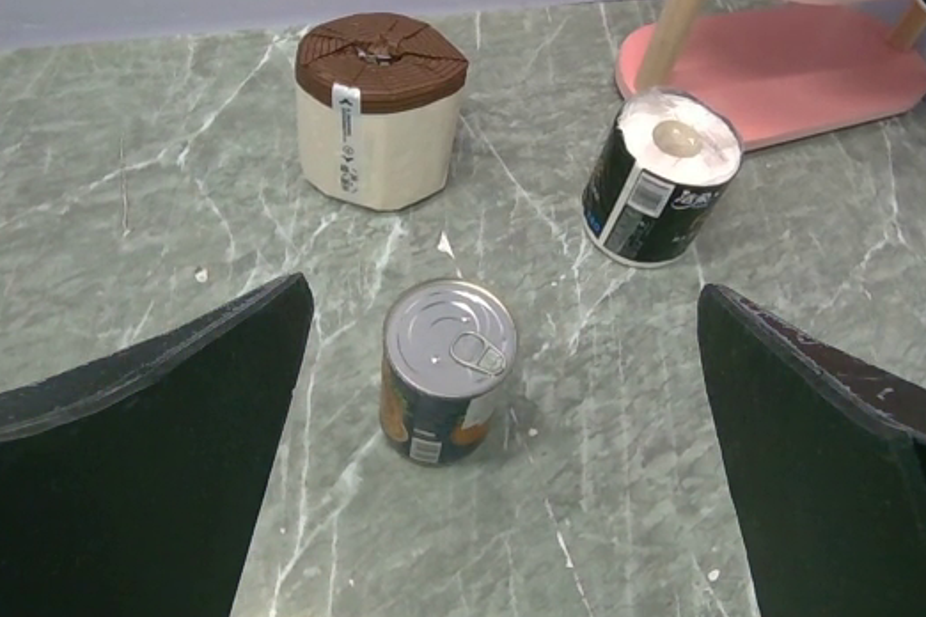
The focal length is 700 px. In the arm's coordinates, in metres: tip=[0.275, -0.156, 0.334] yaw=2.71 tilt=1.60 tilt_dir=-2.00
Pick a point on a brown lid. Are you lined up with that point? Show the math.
Brown lid: pixel (391, 55)
Spot straight below the gripper: (402, 612)
Error right in the picture ≈ -0.059 m
Error up in the picture ≈ 0.329 m
Picture right, in the arm's axes = (cos(yaw), sin(yaw)) = (cos(2.71), sin(2.71)) = (-0.908, 0.418)
Picture up, in the arm's axes = (-sin(yaw), cos(yaw)) = (-0.418, -0.908)
Move = error right × picture right + error up × picture up = -0.059 × (-0.908, 0.418) + 0.329 × (-0.418, -0.908) = (-0.084, -0.323) m
Goal = tip + move = (0.275, -0.156) + (-0.084, -0.323) = (0.191, -0.479) m
Length of the move = √((-0.084)² + (-0.323)²) = 0.334 m
Lined up (within 0.02 m)? 0.334 ≥ 0.02, so no
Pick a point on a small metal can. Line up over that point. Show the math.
Small metal can: pixel (449, 330)
Spot straight below the gripper: (402, 612)
Error right in the picture ≈ 0.004 m
Error up in the picture ≈ 0.118 m
Picture right, in the arm's axes = (cos(yaw), sin(yaw)) = (cos(2.71), sin(2.71)) = (-0.908, 0.418)
Picture up, in the arm's axes = (-sin(yaw), cos(yaw)) = (-0.418, -0.908)
Move = error right × picture right + error up × picture up = 0.004 × (-0.908, 0.418) + 0.118 × (-0.418, -0.908) = (-0.053, -0.105) m
Goal = tip + move = (0.275, -0.156) + (-0.053, -0.105) = (0.222, -0.261) m
Length of the move = √((-0.053)² + (-0.105)²) = 0.118 m
Lined up already (within 0.02 m)? 0.118 ≥ 0.02, so no
